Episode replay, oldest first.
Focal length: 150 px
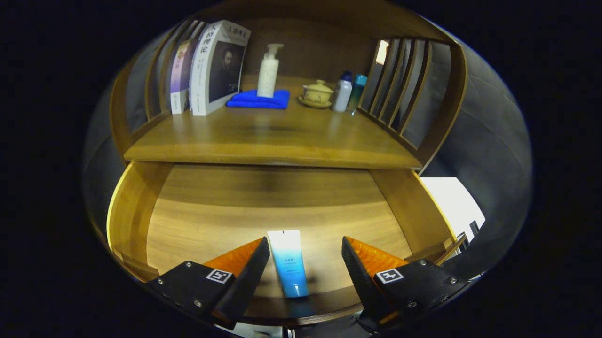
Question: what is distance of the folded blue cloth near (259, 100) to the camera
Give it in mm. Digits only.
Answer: 287

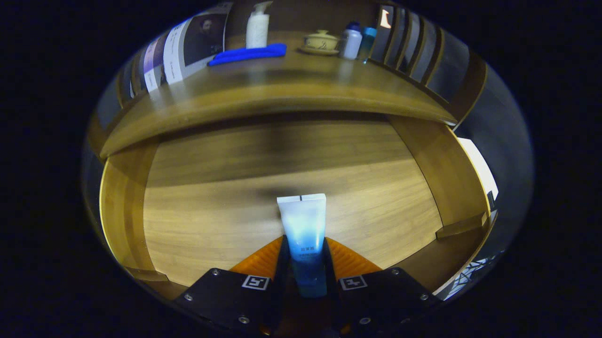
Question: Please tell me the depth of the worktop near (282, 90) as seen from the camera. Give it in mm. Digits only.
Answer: 101

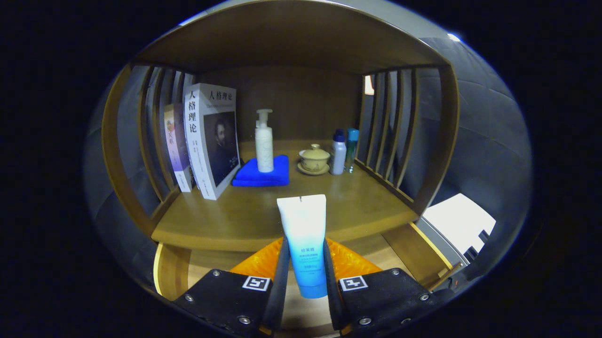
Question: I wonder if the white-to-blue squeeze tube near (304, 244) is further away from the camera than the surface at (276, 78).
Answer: no

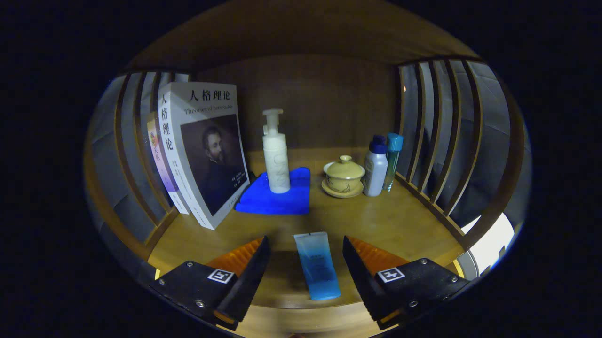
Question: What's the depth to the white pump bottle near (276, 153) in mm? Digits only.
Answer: 260

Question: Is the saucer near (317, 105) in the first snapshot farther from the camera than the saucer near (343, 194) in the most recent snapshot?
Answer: yes

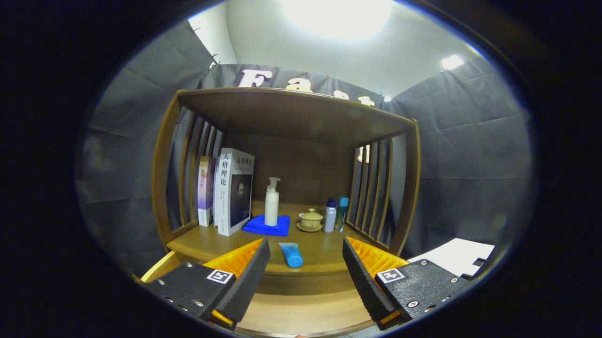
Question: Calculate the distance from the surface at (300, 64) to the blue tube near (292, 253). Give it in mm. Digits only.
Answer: 1637

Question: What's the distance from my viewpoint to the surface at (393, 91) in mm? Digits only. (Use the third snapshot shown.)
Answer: 284

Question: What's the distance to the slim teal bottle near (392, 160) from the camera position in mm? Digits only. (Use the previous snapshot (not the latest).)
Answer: 284

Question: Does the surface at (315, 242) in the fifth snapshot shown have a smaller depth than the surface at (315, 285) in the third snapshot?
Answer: no

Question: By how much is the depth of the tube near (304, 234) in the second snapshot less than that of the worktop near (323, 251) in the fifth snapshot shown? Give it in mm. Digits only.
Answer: 220

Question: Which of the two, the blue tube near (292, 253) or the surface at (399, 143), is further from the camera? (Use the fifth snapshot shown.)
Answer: surface at (399, 143)

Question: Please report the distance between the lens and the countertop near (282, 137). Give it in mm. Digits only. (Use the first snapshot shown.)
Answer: 207

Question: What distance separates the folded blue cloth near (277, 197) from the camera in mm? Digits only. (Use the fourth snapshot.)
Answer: 273

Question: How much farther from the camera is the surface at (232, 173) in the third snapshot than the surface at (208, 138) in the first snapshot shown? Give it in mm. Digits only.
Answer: 193

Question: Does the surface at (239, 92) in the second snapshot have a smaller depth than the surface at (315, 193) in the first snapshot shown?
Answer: yes

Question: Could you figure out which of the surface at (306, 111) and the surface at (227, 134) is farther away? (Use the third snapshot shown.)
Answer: surface at (306, 111)

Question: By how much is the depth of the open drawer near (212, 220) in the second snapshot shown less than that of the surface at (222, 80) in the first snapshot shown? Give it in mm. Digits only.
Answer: 70

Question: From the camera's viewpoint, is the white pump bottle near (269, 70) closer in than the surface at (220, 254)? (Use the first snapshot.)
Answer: no

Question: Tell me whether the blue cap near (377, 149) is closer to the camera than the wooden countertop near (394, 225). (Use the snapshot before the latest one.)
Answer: no

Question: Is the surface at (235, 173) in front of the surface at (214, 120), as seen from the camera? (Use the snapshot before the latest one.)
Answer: no

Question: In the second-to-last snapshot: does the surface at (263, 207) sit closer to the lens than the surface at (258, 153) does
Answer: yes

